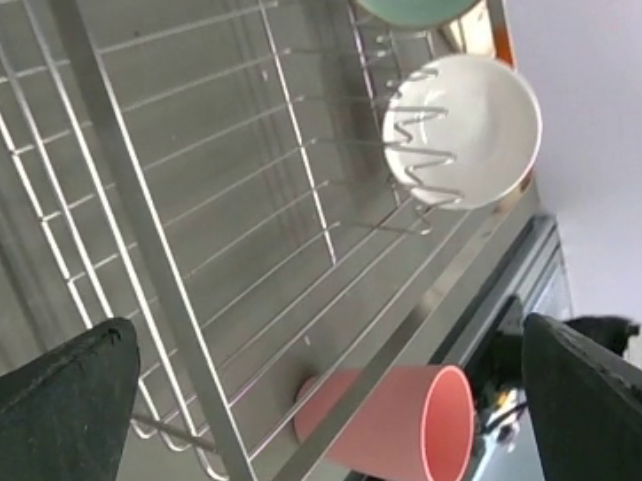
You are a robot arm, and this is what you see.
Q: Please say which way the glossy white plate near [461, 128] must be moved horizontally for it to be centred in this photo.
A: left
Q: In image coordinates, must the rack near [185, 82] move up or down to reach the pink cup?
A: down
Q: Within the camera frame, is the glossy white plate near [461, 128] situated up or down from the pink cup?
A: up
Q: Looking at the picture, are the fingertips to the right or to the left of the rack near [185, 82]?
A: right
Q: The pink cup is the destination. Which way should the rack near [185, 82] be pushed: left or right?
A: right
